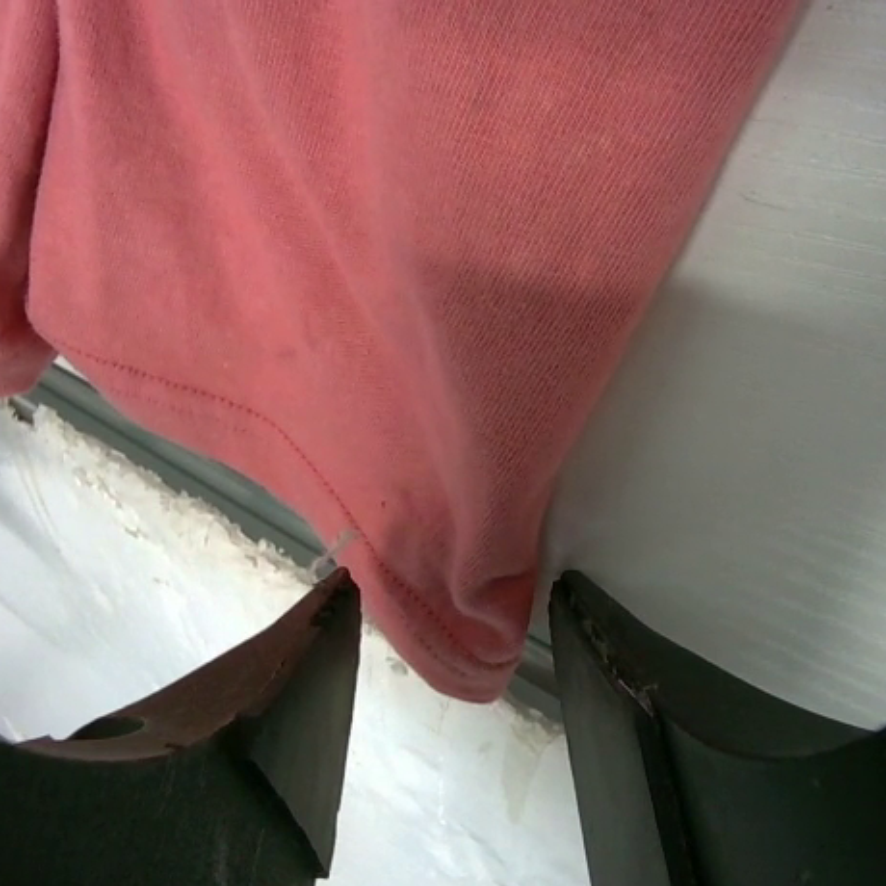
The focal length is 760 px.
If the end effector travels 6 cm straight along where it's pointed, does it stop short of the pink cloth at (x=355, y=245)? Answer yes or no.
no
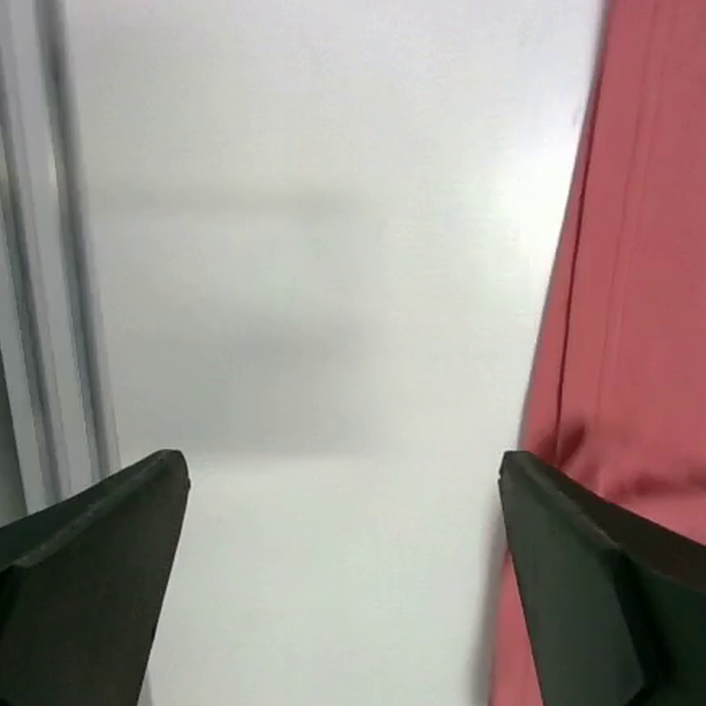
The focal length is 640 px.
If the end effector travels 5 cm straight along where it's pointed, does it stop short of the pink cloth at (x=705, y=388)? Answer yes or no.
yes
